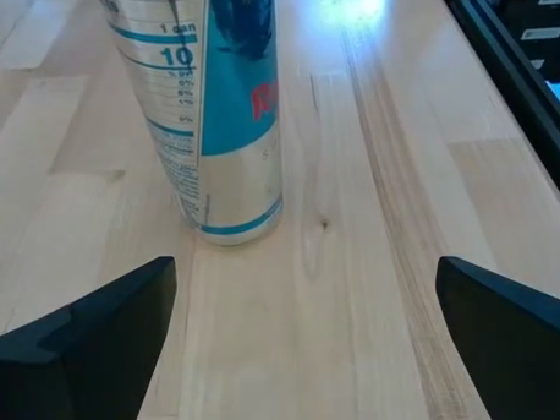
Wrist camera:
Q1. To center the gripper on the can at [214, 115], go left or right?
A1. left

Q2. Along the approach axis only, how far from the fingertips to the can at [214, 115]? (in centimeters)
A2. 4.1

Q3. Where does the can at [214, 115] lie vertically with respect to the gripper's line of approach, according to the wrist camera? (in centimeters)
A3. 3.7 up

